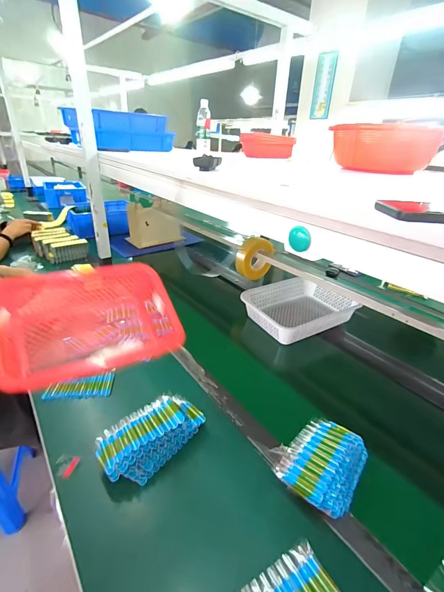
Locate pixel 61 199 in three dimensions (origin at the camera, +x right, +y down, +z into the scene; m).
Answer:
(-1.253, -0.751, 2.351)

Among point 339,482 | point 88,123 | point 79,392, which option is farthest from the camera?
point 88,123

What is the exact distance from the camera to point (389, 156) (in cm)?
93.2

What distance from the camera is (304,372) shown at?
94.9 centimetres

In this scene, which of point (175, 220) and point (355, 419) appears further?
point (175, 220)

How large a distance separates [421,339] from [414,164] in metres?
1.229

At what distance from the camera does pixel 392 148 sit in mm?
912

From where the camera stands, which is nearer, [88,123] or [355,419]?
[355,419]

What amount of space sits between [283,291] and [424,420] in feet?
1.874

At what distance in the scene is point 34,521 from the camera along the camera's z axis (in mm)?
1125

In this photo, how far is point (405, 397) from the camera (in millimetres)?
818

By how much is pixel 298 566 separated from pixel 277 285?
0.800 metres

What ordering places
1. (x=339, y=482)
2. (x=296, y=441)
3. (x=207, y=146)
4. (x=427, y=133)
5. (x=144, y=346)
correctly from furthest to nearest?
(x=207, y=146) > (x=427, y=133) > (x=296, y=441) > (x=339, y=482) > (x=144, y=346)

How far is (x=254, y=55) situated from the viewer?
1.739m

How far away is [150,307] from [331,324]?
0.685 meters

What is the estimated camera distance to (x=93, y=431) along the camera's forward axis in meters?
0.645

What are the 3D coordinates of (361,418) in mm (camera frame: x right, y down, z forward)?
(406, 356, 875)

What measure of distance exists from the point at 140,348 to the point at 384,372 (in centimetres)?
72.9

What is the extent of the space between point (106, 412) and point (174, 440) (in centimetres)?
19.7

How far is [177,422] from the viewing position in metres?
0.577

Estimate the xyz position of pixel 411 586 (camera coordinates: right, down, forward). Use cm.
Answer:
(27.3, 41.9, 43.4)

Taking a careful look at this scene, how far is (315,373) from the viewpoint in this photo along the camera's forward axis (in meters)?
0.939

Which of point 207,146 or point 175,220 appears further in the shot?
point 175,220
